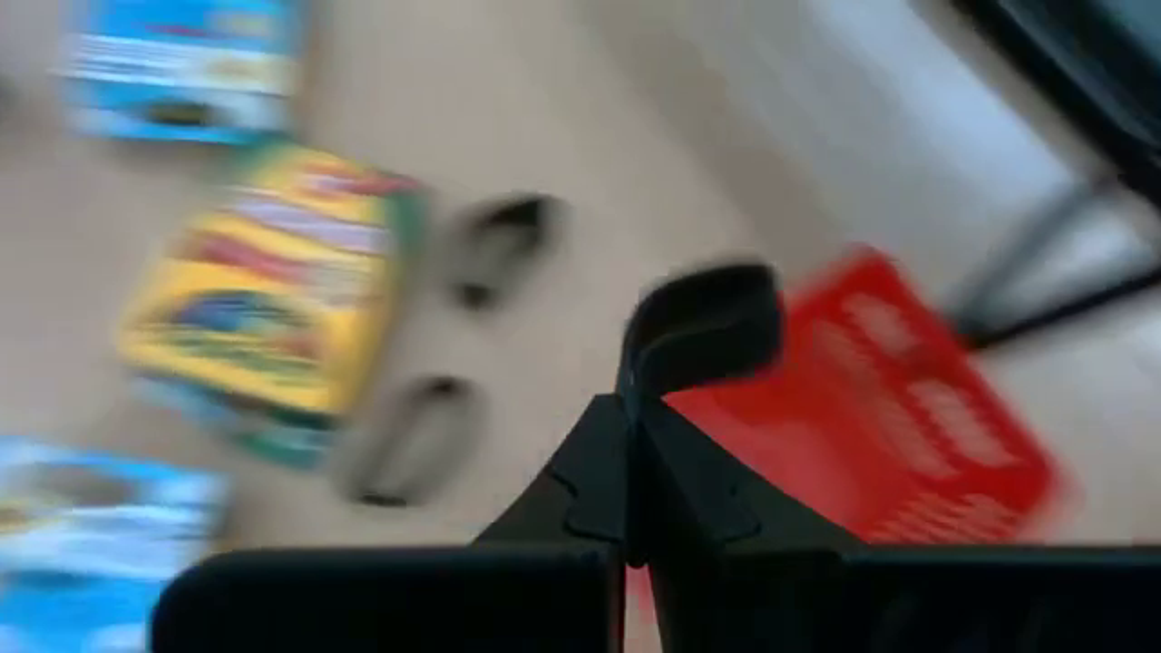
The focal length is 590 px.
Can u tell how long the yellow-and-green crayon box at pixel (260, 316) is About 11.1 centimeters.
